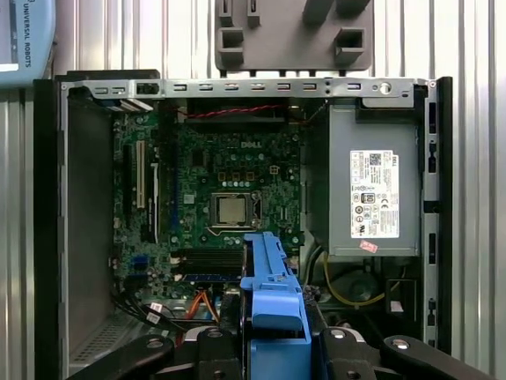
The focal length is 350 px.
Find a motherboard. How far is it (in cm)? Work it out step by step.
Position in the image: (194, 190)
Edge pixels: (114, 204), (300, 204)
Size in the image = 300 − 114 = 186 px
True size ≈ 24.1 cm
Distance = focal length × true size / size in the image = 350 × 24.1 / 186 = 45.3 cm
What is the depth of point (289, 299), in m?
0.13
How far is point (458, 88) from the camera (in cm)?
46.0
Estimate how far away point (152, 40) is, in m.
0.47
